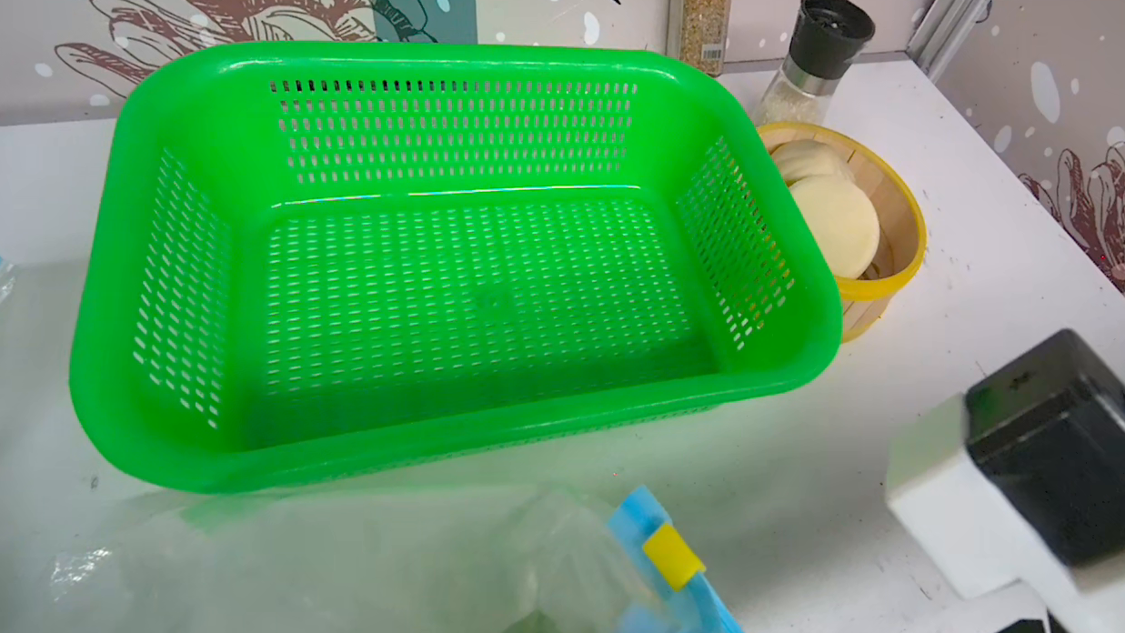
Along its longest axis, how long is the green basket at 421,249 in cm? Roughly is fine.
37cm.
